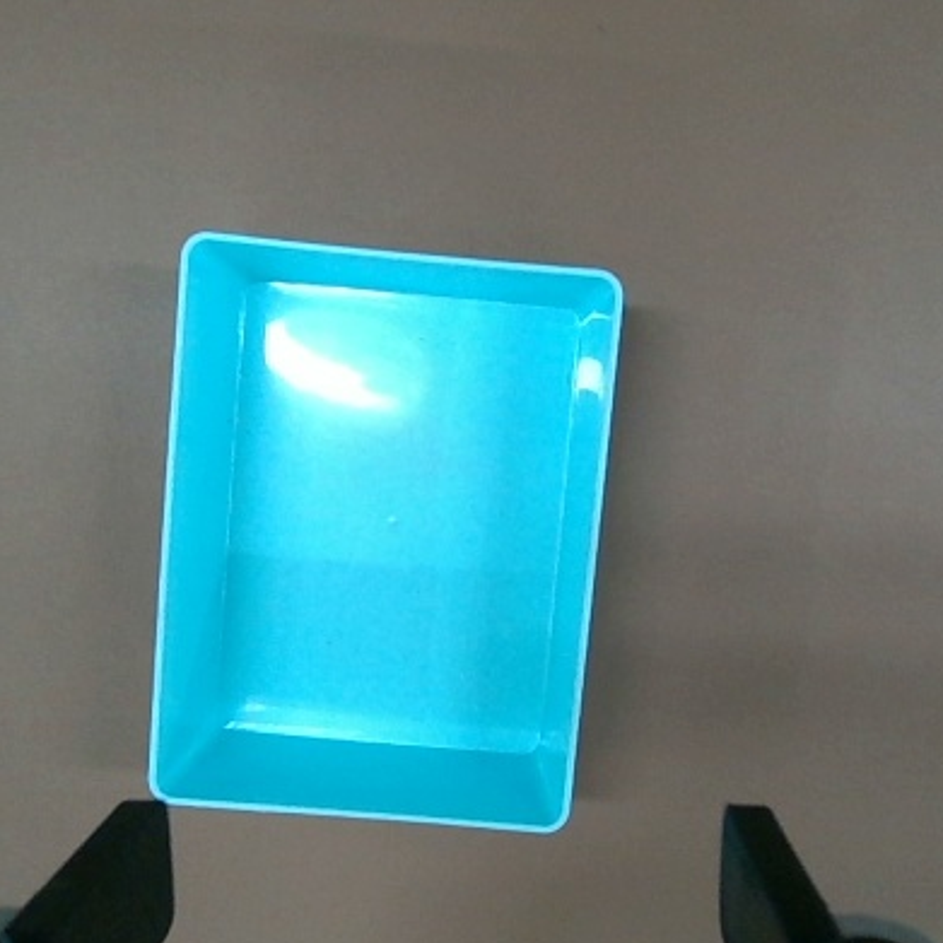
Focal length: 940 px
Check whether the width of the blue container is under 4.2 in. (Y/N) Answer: N
